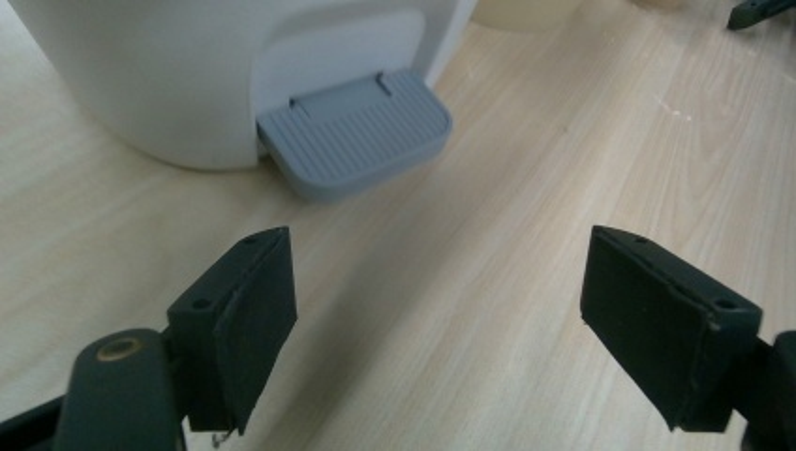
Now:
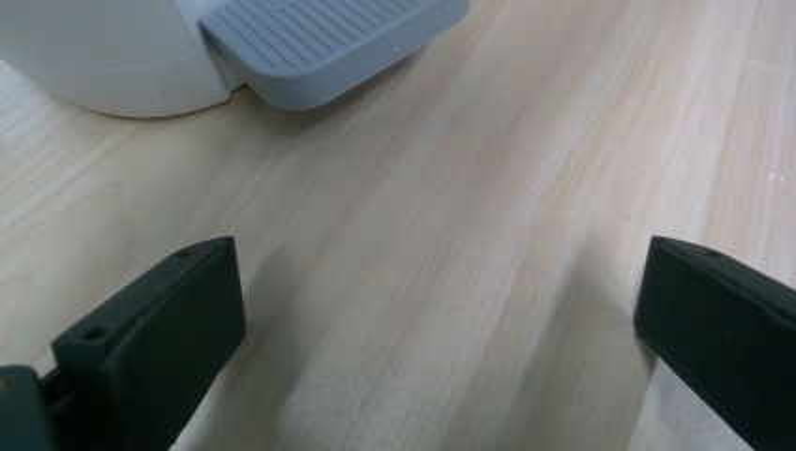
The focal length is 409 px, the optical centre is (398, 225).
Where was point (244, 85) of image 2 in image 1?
[269, 157]
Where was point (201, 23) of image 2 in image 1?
[258, 122]
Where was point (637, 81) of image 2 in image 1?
[546, 210]
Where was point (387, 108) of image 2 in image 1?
[373, 196]
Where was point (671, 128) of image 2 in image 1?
[559, 250]
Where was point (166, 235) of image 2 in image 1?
[195, 267]
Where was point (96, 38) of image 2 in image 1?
[181, 123]
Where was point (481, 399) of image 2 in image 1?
[405, 419]
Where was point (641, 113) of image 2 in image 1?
[543, 235]
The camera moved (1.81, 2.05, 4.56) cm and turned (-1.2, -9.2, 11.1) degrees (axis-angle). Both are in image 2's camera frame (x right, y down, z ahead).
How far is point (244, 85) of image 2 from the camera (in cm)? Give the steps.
Same point in image 1: (269, 157)
Lens distortion: small
With the camera's turn undone = (269, 157) rotated by (1.2, 9.2, -11.1) degrees = (327, 170)
Disparity in y = 170 - 85 = 85 px
Pixels from centre = 170 - 225 = -55 px
Depth = (focal length × move down - pixels from centre × move ahead) / disparity = (409 × 2.05 - (-55) × 4.56) / 85 = (838.45 - (-250.8)) / 85 = 1089.25 / 85 = 12.8 cm
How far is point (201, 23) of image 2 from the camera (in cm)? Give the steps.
Same point in image 1: (258, 122)
Lens distortion: small
With the camera's turn undone = (258, 122) rotated by (1.2, 9.2, -11.1) degrees = (310, 139)
Disparity in y = 139 - 23 = 116 px
Pixels from centre = 139 - 225 = -86 px
Depth = (focal length × move down - pixels from centre × move ahead) / disparity = (409 × 2.05 - (-86) × 4.56) / 116 = (838.45 - (-392.16)) / 116 = 1230.61 / 116 = 10.6 cm
